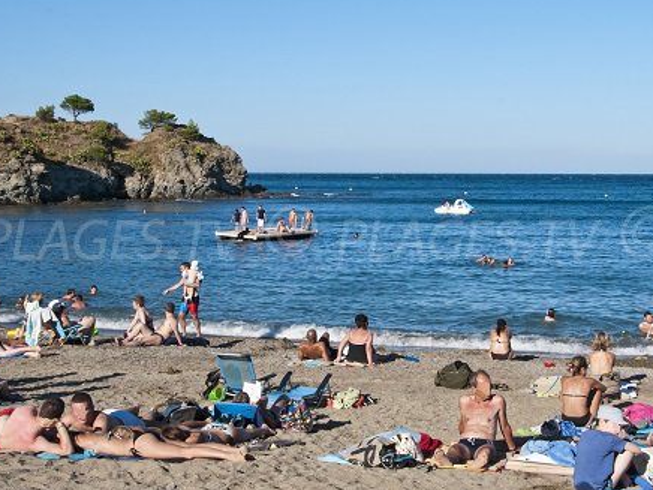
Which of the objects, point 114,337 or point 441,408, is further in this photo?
point 114,337

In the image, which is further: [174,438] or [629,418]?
[629,418]

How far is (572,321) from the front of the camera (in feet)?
74.9

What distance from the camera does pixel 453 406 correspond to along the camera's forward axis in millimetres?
12363

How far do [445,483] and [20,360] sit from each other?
32.2 feet

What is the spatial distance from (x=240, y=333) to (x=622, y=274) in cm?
1747

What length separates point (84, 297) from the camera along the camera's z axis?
2610 centimetres

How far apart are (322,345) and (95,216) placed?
159 feet

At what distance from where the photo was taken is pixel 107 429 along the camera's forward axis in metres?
8.88

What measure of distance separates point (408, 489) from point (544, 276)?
25092 mm

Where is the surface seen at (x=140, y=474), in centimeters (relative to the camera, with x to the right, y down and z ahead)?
(-176, 216, 810)

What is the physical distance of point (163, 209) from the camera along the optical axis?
71.4 metres

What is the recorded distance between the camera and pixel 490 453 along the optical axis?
29.3ft

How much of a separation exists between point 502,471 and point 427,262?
27927mm

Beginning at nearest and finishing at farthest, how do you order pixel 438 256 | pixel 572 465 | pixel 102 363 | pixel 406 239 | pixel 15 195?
pixel 572 465
pixel 102 363
pixel 438 256
pixel 406 239
pixel 15 195

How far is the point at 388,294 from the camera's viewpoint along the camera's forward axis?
1088 inches

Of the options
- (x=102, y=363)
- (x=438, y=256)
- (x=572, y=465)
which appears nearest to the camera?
(x=572, y=465)

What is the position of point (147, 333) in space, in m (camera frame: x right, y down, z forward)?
(-3.67, 1.82, 17.71)

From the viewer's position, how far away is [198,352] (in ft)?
55.6

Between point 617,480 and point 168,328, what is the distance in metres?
11.7

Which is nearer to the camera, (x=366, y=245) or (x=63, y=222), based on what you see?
(x=366, y=245)

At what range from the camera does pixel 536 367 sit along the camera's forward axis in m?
16.2

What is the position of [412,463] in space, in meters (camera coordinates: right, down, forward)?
(0.89, 2.26, 8.88)
